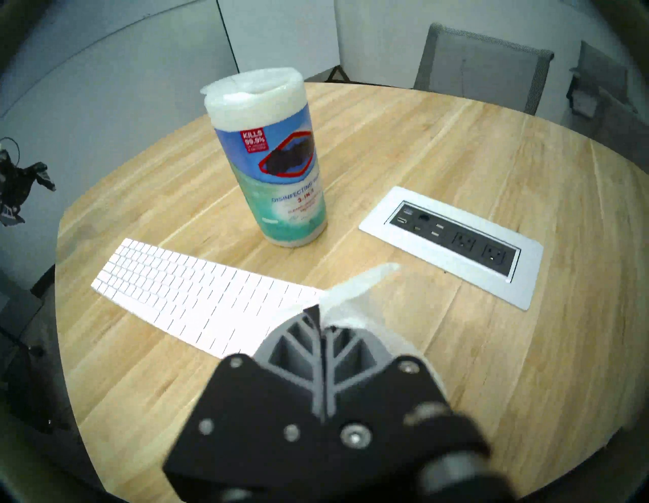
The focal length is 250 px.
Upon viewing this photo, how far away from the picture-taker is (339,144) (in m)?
0.543

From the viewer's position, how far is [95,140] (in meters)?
1.369

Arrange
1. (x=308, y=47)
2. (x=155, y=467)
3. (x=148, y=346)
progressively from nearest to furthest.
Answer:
(x=155, y=467)
(x=148, y=346)
(x=308, y=47)

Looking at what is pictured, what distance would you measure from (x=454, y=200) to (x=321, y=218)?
0.221 meters

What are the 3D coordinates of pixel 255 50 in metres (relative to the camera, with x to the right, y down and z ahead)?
(-0.497, -1.497, 1.694)

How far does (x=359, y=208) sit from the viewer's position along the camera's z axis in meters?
0.404

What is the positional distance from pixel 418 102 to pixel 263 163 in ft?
1.959

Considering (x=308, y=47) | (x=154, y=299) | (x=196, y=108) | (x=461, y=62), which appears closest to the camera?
(x=154, y=299)

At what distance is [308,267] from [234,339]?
131mm

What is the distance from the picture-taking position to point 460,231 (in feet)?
1.131

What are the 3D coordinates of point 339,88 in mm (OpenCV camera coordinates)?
(61, -531, 789)

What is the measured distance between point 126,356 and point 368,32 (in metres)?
2.855

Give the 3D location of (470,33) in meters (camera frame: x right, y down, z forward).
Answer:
(0.487, -0.693, 0.644)

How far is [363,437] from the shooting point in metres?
0.051

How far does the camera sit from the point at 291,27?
1.785 m

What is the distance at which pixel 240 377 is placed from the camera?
7.1 cm

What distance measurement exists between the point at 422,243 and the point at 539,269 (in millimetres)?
161

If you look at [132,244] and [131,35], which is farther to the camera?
[131,35]

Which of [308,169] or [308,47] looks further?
[308,47]

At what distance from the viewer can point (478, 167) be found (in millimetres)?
434

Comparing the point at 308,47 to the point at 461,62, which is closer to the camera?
the point at 461,62

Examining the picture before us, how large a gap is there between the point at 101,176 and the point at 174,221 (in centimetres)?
170.7

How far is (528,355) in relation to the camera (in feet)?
0.746
